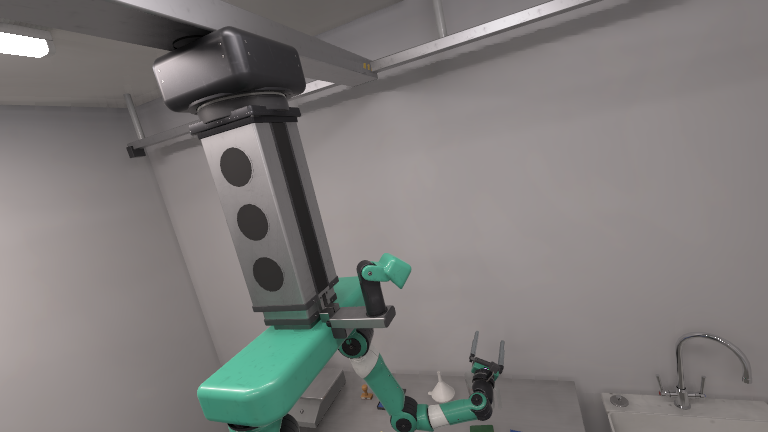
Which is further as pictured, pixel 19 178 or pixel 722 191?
pixel 19 178

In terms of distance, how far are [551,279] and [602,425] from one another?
75.2 cm

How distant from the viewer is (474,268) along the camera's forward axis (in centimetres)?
163.6

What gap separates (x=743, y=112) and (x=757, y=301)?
698mm

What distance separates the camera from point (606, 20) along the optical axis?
123.5 cm

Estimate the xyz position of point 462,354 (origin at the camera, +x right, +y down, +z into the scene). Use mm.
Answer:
(400, 705, 1773)

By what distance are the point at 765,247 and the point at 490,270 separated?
37.56 inches

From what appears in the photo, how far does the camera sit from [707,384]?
4.657ft

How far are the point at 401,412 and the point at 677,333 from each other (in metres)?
1.193

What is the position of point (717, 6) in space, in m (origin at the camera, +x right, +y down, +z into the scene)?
(1.081, -0.679, 1.128)

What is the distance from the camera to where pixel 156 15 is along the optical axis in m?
0.539

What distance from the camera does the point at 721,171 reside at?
1.231 m

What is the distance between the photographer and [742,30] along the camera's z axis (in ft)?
3.683

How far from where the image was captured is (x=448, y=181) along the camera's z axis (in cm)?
157.4

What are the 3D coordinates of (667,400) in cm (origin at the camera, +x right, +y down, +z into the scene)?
(118.5, 77.1, 145.6)

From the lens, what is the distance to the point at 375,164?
1675 mm

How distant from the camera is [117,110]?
2049 mm

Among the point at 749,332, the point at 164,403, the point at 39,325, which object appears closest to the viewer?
the point at 749,332

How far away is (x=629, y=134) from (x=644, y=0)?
44.5cm

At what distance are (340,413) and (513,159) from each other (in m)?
1.464

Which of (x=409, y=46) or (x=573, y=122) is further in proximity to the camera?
(x=409, y=46)

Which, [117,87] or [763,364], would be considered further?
[117,87]

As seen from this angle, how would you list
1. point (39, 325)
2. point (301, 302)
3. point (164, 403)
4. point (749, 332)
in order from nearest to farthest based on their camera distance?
1. point (301, 302)
2. point (749, 332)
3. point (39, 325)
4. point (164, 403)
